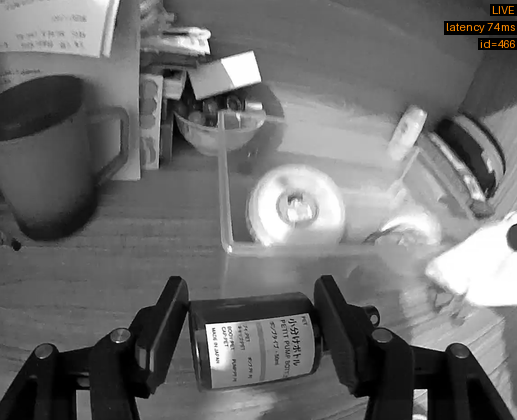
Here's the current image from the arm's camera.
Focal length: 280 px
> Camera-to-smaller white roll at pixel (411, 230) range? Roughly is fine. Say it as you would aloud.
twenty-two centimetres
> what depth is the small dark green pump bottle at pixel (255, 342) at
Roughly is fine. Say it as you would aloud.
nine centimetres
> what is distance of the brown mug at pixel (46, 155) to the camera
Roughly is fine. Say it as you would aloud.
fourteen centimetres
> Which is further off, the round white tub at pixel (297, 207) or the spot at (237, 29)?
the spot at (237, 29)
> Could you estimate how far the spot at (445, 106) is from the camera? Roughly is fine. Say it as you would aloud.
forty-two centimetres
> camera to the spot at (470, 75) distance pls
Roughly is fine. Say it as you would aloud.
thirty-seven centimetres
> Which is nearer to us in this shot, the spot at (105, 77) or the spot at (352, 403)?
the spot at (352, 403)
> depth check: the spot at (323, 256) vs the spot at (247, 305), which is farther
the spot at (323, 256)
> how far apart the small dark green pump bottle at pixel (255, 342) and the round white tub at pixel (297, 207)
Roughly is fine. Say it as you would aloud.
eleven centimetres
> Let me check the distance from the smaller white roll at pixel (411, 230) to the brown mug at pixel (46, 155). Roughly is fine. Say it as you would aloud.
twenty-nine centimetres
